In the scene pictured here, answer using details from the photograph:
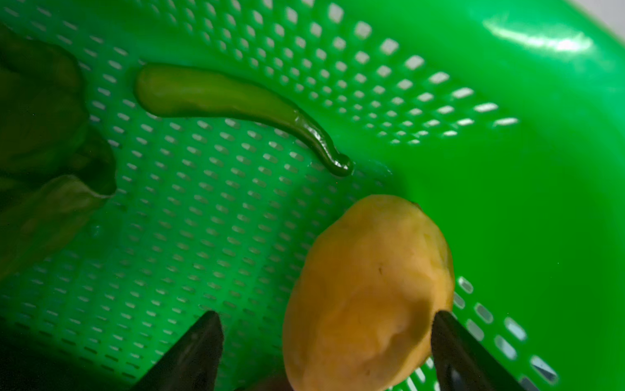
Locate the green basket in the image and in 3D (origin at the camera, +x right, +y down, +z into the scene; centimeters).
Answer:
(571, 143), at (5.9, -1.1, 5.9)

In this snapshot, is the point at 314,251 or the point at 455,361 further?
the point at 314,251

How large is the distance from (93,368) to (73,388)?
1.1 cm

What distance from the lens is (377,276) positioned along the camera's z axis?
10.0cm

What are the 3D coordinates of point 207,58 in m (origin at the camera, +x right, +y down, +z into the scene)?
(-0.046, -0.057, 0.121)

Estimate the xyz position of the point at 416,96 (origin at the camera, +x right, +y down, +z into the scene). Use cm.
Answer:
(3.1, -2.7, 7.8)

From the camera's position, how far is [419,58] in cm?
6.1

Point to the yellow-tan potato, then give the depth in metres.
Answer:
(366, 305), 0.101 metres

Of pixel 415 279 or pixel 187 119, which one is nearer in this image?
pixel 415 279

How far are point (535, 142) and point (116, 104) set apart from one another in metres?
0.16

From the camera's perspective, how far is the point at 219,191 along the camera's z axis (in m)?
0.14

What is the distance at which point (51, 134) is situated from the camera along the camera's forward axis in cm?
9.7

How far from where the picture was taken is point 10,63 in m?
0.11

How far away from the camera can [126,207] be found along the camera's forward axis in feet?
0.47

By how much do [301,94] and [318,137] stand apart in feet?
0.07

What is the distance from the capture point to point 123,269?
0.501 feet

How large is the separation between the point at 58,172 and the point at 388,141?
0.12m

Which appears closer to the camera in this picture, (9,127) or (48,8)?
(9,127)

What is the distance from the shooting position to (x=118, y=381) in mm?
164
